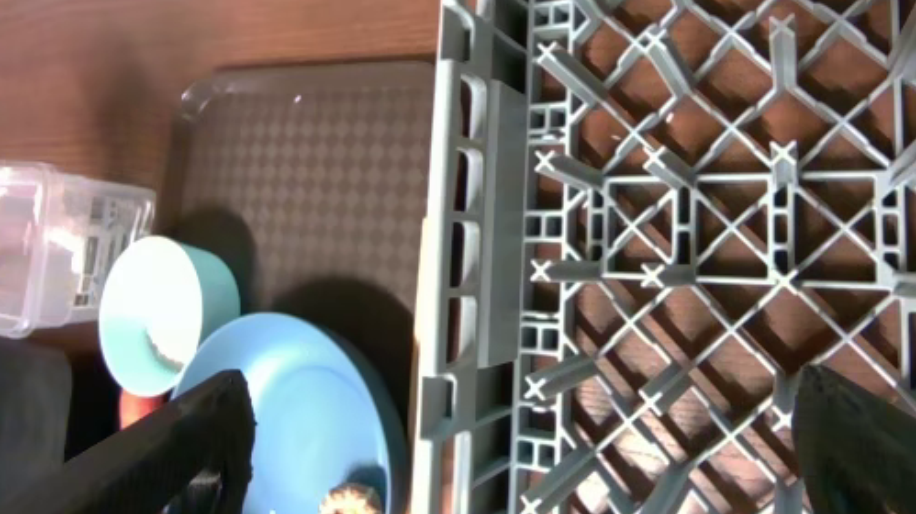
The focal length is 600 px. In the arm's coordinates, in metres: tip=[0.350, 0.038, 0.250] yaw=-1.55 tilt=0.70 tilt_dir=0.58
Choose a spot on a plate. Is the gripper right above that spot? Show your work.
Plate: pixel (327, 443)
Going straight down, the gripper lands at: (719, 329)
Error right in the picture ≈ -0.269 m
Error up in the picture ≈ -0.089 m
Picture right, in the arm's axes = (cos(yaw), sin(yaw)) = (cos(-1.55), sin(-1.55)) = (0.021, -1.000)
Picture up, in the arm's axes = (-sin(yaw), cos(yaw)) = (1.000, 0.021)
Move = error right * picture right + error up * picture up = -0.269 * (0.021, -1.000) + (-0.089) * (1.000, 0.021) = (-0.095, 0.267) m
Target = tip + move = (0.350, 0.038) + (-0.095, 0.267) = (0.255, 0.305) m
Distance to move = sqrt((-0.095)^2 + 0.267^2) = 0.283 m
Lined up (within 0.02 m)? 0.283 >= 0.02, so no
